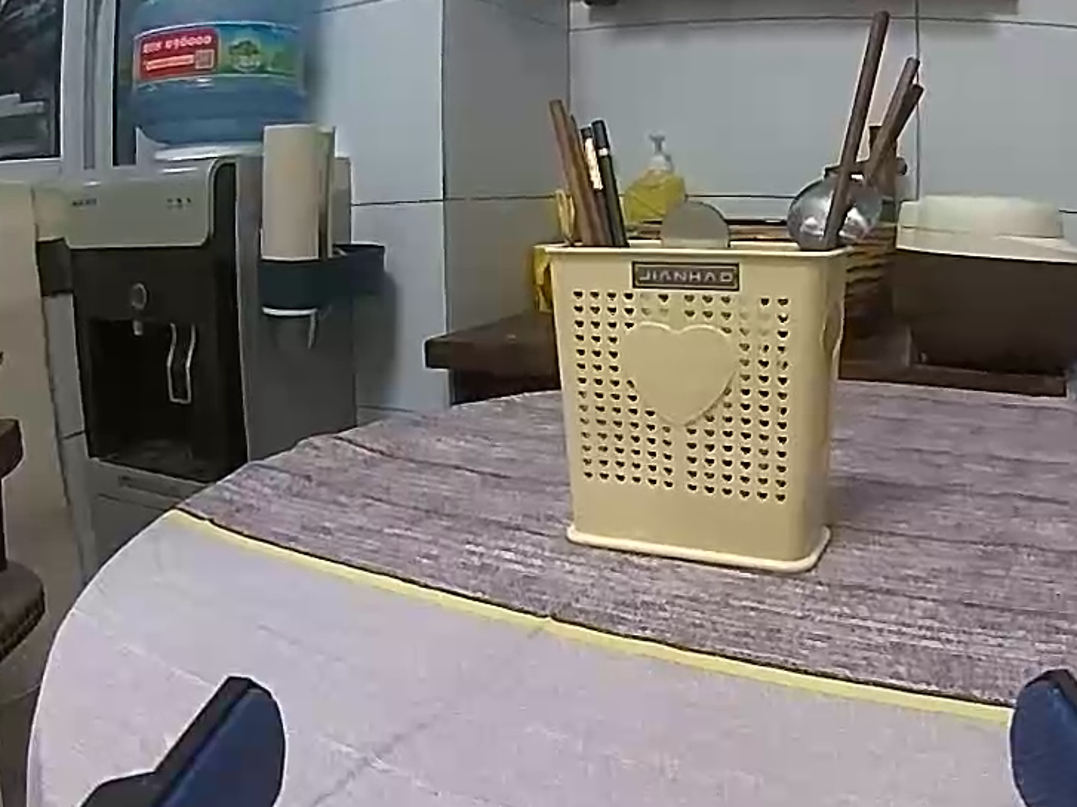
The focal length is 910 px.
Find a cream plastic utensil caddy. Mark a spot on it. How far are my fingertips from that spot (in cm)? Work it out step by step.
Where the fingertips would meet: pixel (654, 674), depth ≈ 12.9 cm
Cream plastic utensil caddy: pixel (698, 359), depth ≈ 42.6 cm
Ahead = object depth - fingertip depth = 42.6 - 12.9 = 29.7 cm
Right of the fingertips ≈ 2.3 cm
Down from the fingertips ≈ -6.7 cm
Distance = √(ahead² + right² + down²) = √(29.7² + 2.3² + (-6.7)²) = 30.5 cm
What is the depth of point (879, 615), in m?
0.39
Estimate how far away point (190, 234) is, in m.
0.99
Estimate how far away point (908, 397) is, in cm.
78.2
